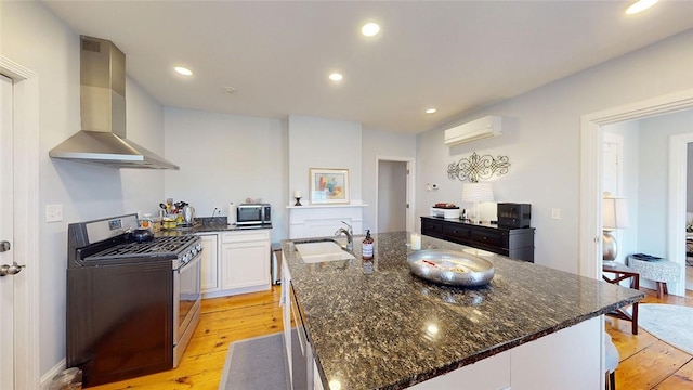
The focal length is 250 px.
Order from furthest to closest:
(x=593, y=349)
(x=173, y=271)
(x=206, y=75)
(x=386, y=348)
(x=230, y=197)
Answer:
(x=230, y=197) > (x=206, y=75) > (x=173, y=271) > (x=593, y=349) > (x=386, y=348)

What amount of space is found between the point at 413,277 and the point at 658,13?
8.02 ft

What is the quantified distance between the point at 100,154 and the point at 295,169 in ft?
7.49

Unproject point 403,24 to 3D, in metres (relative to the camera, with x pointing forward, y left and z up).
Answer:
(1.76, -0.41, 1.22)

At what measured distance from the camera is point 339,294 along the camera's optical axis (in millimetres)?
1062

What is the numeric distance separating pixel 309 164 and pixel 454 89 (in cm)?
221

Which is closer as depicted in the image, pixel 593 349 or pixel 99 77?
pixel 593 349

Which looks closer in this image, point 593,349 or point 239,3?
point 593,349

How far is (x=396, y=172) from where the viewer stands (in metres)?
6.18

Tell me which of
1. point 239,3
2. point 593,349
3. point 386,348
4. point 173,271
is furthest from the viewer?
point 173,271

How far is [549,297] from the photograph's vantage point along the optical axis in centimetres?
104

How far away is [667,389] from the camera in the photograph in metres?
1.64

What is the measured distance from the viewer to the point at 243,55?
2156 mm

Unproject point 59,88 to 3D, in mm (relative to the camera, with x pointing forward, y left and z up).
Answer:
(1698, 1983, 736)

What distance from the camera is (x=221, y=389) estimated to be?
66.9 inches

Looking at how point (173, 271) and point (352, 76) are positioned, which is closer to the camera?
point (173, 271)

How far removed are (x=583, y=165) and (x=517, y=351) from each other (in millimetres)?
2521

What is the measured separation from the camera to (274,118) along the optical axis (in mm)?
3965

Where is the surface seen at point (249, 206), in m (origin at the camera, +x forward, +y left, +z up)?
(3.50, 1.38, -0.16)

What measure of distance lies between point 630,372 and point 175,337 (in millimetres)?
3376

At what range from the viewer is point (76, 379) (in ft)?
5.30

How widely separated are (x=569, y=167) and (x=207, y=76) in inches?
152

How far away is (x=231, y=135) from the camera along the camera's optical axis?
376 cm
